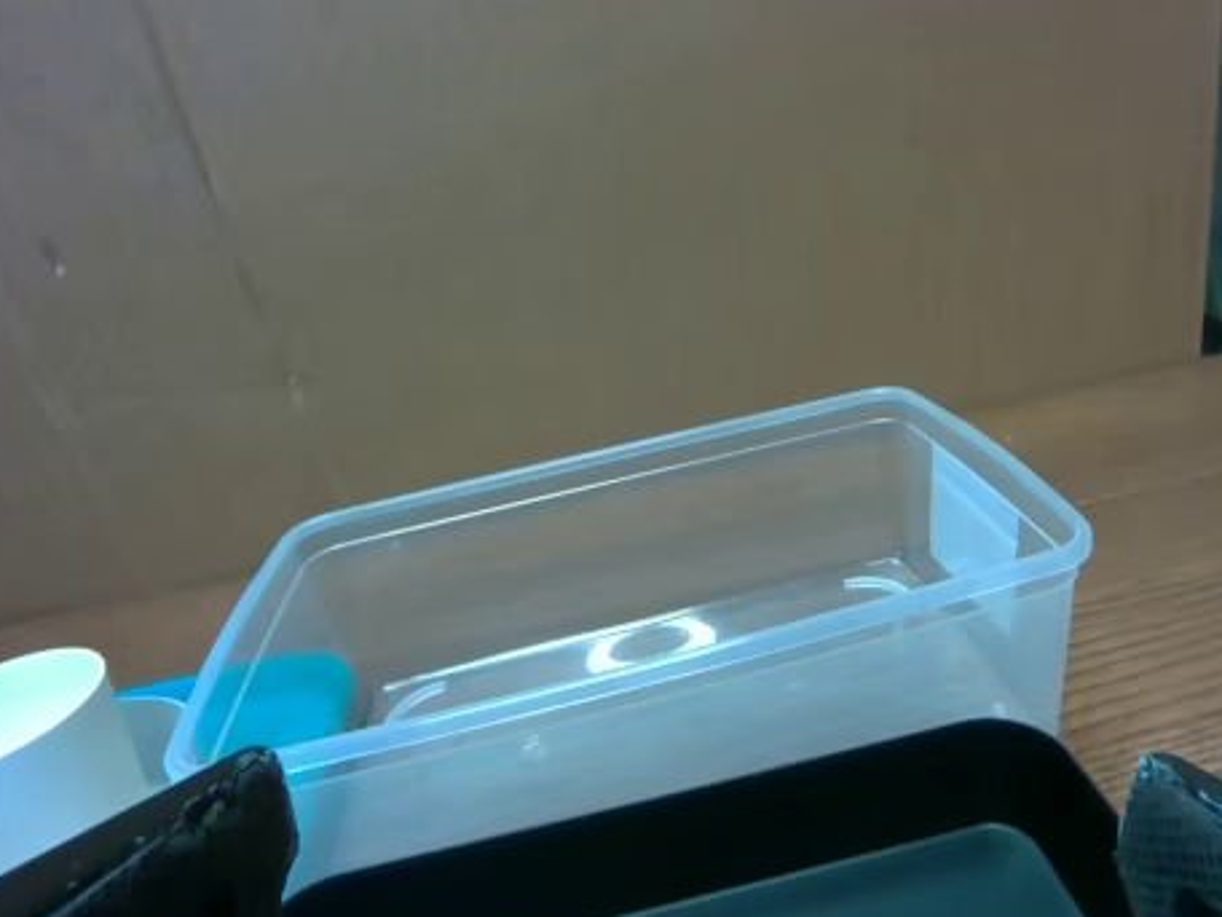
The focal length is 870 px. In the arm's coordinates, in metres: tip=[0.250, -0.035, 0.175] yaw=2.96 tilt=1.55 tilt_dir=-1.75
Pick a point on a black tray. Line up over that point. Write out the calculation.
Black tray: pixel (872, 859)
Going straight down, the gripper lands: below the picture
Error right in the picture ≈ 0.027 m
Error up in the picture ≈ 0.147 m
Picture right, in the arm's axes = (cos(yaw), sin(yaw)) = (cos(2.96), sin(2.96)) = (-0.984, 0.181)
Picture up, in the arm's axes = (-sin(yaw), cos(yaw)) = (-0.181, -0.984)
Move = error right × picture right + error up × picture up = 0.027 × (-0.984, 0.181) + 0.147 × (-0.181, -0.984) = (-0.053, -0.140) m
Goal = tip + move = (0.250, -0.035) + (-0.053, -0.140) = (0.197, -0.175) m
Length of the move = √((-0.053)² + (-0.140)²) = 0.150 m
Lined up before the move (within 0.02 m)? 0.150 ≥ 0.02, so no
